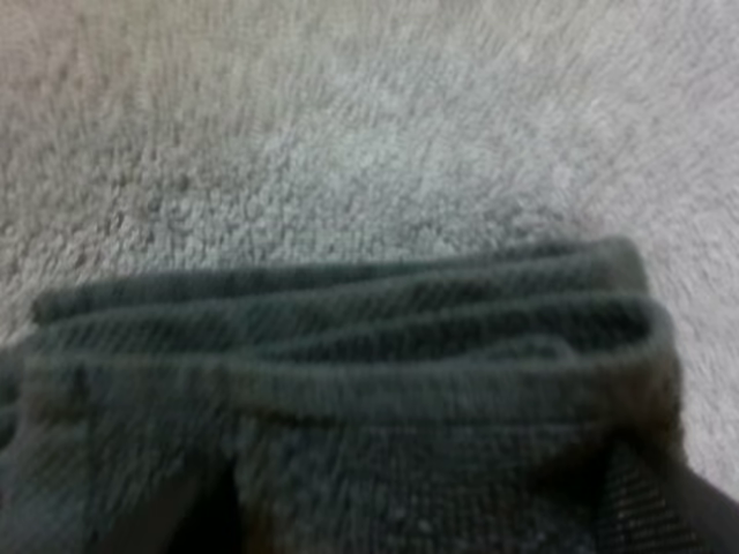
1. Estimate how far from the lens pixel (230, 68) is. A rough figure will do.
15 centimeters
2. Depth estimate for pixel (443, 224), please. A rough figure will do.
15 centimeters
3. What's the range from the camera to pixel (383, 68)? A rough figure will do.
15 centimeters
